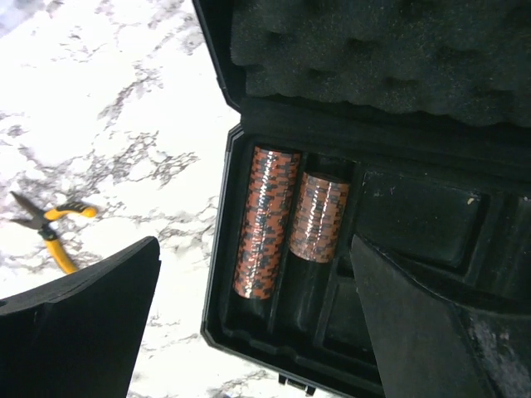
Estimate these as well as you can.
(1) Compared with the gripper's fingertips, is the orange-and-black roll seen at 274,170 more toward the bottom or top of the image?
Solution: The orange-and-black roll seen at 274,170 is closer to the top edge than the gripper's fingertips.
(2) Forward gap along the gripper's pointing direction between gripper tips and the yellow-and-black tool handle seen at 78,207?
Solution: 0.169 m forward.
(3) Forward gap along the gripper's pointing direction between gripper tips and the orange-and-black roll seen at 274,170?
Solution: 0.108 m forward.
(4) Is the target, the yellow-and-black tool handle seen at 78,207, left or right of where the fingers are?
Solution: From what I can see, left.
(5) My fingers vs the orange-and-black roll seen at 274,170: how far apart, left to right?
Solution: About 0.011 m to the right, I think.
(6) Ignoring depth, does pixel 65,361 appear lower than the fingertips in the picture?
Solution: Yes.
